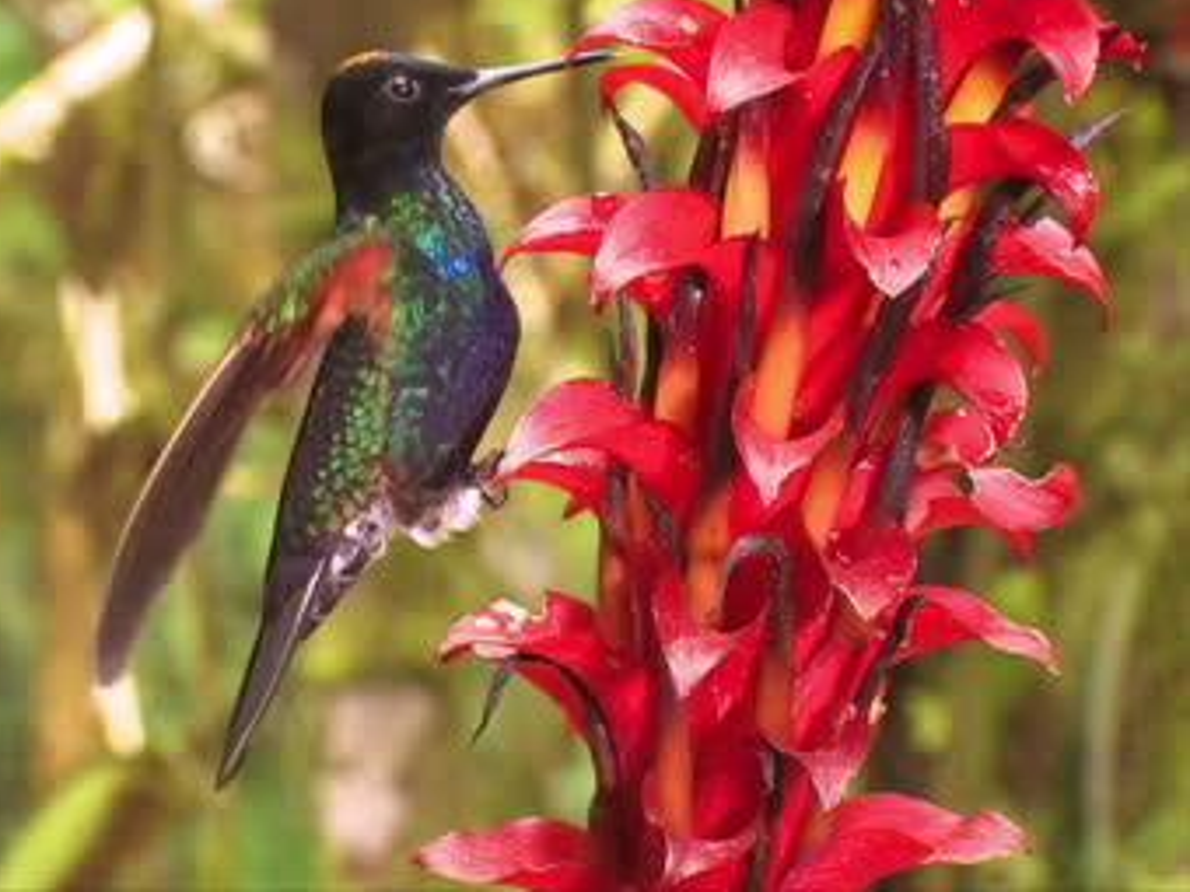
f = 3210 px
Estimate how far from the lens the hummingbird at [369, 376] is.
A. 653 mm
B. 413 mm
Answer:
B
